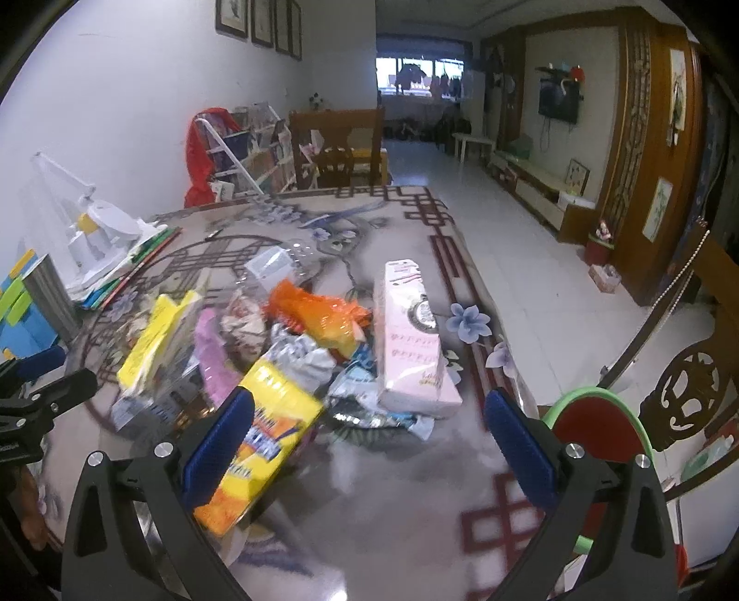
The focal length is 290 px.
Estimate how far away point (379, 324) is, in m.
0.253
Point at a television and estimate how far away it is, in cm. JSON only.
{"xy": [560, 109], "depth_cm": 186.6}
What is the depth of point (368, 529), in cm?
17.1
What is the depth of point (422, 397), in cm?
20.8
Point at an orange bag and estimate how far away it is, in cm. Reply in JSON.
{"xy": [335, 322], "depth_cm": 26.4}
